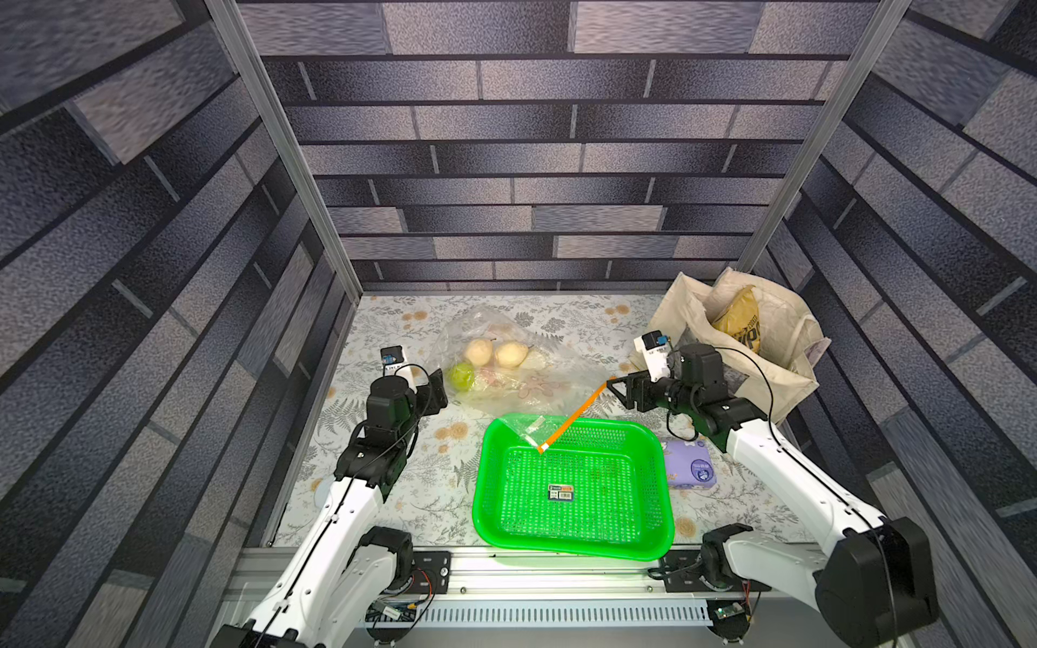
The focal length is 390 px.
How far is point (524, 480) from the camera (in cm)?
86.9
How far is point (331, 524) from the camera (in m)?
0.486
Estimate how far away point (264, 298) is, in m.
0.834
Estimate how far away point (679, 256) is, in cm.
118.2
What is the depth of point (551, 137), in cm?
90.3
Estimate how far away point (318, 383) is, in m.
1.077
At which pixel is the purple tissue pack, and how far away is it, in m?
(690, 463), 0.828 m
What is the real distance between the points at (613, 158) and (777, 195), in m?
0.442
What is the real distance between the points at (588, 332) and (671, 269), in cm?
33.9
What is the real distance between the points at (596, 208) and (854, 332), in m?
0.636
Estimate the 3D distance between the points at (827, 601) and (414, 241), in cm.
109.8
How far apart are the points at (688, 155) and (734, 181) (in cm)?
15.1
